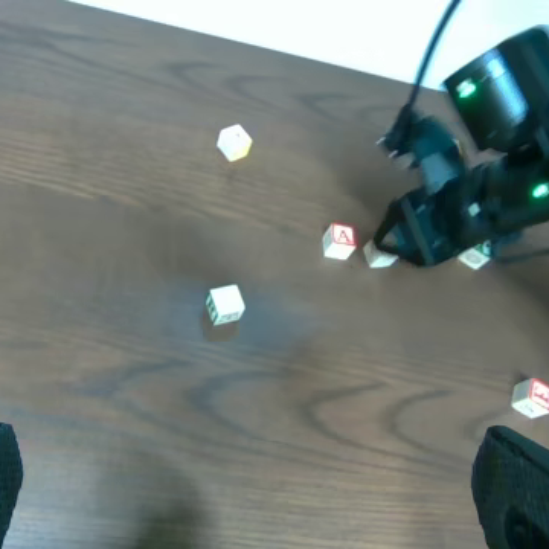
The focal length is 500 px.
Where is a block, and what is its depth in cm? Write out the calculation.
Location: (532, 398)
Edges: (532, 378), (532, 417)
Size in the image = 417 - 378 = 39 px
Actual size: about 4.4 cm
Distance from the camera = focal length * actual size / size in the image = 500 * 4.4 / 39 = 56.4 cm
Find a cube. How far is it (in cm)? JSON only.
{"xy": [234, 144], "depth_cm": 62.6}
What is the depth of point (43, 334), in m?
0.485
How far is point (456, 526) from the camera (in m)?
0.490
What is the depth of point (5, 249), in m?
0.517
